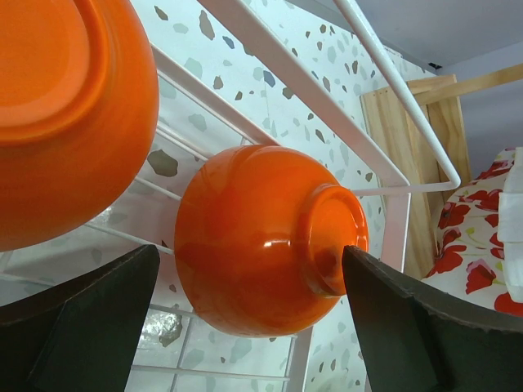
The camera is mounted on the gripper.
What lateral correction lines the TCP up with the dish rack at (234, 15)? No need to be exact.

Left 3mm

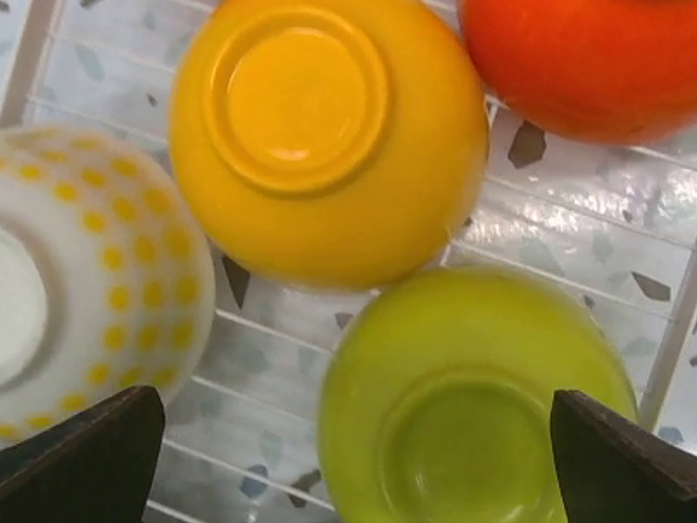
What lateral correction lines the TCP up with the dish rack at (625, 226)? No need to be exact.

Right 104mm

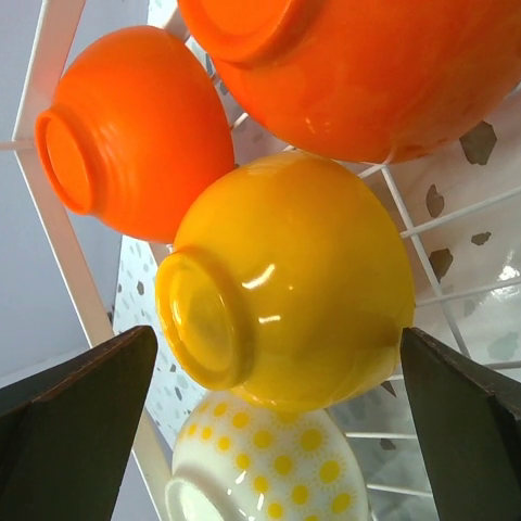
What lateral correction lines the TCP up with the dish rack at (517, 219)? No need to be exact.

Right 93mm

